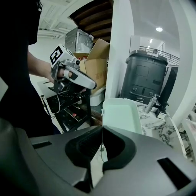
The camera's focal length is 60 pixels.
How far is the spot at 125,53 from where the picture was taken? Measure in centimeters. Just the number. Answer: 96.0
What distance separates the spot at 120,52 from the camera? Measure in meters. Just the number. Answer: 0.690
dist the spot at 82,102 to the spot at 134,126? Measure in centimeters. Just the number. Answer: 130.1
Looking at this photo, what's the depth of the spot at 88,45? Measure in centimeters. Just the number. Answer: 115.3
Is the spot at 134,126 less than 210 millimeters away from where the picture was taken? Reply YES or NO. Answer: YES
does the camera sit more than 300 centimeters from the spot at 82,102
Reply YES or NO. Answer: NO
